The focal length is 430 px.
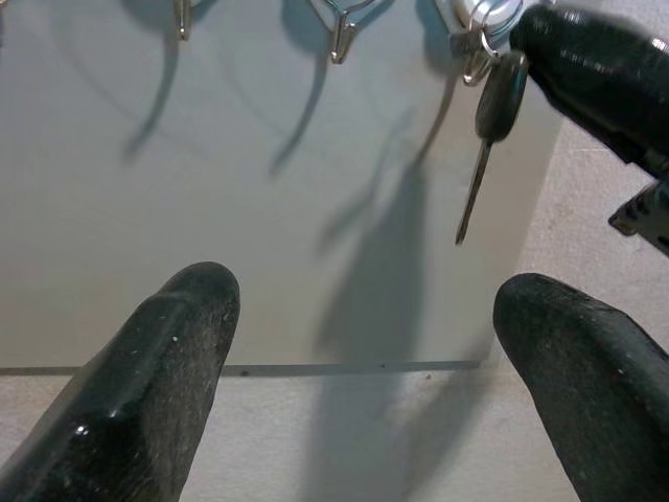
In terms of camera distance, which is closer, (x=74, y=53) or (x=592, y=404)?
(x=592, y=404)

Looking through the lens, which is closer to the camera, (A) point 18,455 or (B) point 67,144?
(A) point 18,455

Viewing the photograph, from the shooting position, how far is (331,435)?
283mm

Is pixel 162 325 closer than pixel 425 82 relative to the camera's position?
Yes

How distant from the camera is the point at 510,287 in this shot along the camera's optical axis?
0.096 meters

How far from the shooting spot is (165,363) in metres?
0.063

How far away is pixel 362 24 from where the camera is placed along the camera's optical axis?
0.172 m

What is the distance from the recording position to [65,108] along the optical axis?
167 millimetres

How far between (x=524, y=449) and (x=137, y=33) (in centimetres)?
36.5

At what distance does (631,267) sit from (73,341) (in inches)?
12.76

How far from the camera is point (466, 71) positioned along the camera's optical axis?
0.188m

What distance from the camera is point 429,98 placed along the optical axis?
0.191m

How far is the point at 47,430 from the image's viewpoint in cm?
5.4

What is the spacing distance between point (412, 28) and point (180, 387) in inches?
6.56

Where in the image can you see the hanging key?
(499,99)

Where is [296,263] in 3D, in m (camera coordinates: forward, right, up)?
(0.216, -0.021, -0.006)

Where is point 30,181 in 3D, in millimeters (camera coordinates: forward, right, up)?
(176, -128, 29)

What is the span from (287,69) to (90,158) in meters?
0.090
